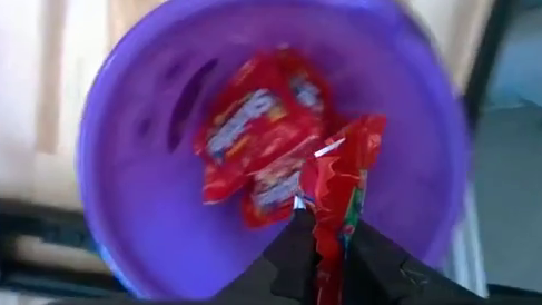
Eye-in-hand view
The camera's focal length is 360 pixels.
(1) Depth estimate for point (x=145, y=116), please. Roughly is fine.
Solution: 18 cm
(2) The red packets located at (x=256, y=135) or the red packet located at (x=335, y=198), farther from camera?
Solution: The red packets
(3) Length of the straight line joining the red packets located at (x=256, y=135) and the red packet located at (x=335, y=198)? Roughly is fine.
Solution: 11 cm
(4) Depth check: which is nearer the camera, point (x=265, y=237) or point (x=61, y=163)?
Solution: Point (x=265, y=237)
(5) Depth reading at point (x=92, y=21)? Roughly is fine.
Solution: 27 cm
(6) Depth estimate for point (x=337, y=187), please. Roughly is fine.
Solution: 9 cm
